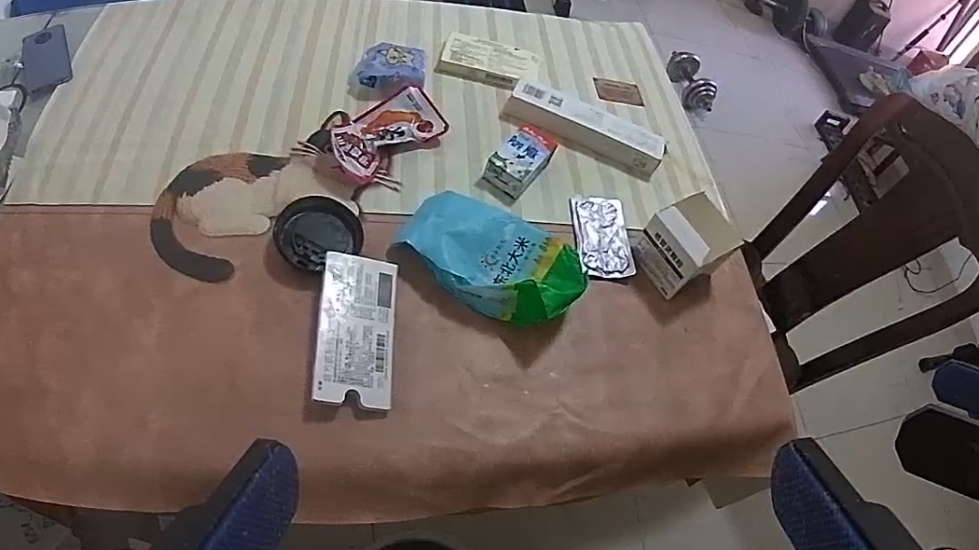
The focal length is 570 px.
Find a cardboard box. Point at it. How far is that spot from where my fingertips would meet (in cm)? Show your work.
Where the fingertips would meet: pixel (540, 419), depth ≈ 13.1 cm
Cardboard box: pixel (572, 119), depth ≈ 72.0 cm
Forward = object depth − fingertip depth = 72.0 − 13.1 = 58.9 cm
Right of the fingertips ≈ 4.0 cm
Down from the fingertips ≈ -22.8 cm
Total distance = √(forward² + right² + down²) = √(58.9² + 4.0² + (-22.8)²) = 63.3 cm
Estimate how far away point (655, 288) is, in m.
0.647
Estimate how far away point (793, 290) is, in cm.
114.0
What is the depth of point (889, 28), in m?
3.137
